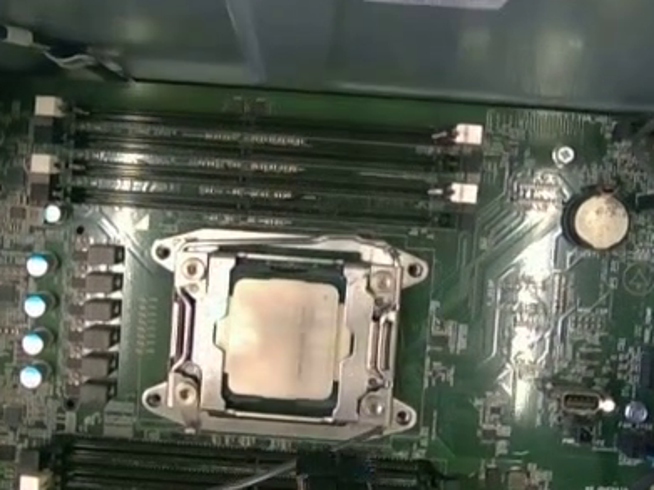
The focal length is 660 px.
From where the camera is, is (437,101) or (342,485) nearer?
(342,485)

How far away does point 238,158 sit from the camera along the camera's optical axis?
0.247 metres

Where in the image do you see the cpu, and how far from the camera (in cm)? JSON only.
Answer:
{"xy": [286, 336], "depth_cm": 24.4}

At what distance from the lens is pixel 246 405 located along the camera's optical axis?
0.820ft

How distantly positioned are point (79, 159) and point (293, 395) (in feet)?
0.388

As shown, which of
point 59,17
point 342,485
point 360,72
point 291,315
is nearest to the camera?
point 342,485

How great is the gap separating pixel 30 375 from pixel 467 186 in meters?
0.173

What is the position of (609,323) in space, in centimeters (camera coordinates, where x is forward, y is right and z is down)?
(25.7, 10.8, 3.0)

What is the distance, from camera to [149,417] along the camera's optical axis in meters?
0.252

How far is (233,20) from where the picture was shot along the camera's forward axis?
0.169m

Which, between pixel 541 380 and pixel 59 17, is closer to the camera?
pixel 59 17

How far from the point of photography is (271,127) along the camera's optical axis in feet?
0.808

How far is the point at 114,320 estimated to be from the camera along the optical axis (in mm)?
249

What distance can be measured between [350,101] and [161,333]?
113 millimetres

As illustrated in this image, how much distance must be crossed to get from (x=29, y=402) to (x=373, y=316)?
0.136m

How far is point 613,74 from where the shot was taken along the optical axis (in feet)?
0.646

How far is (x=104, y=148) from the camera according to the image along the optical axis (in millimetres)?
243

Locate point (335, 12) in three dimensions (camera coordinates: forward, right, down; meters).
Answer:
(0.155, 0.002, -0.055)
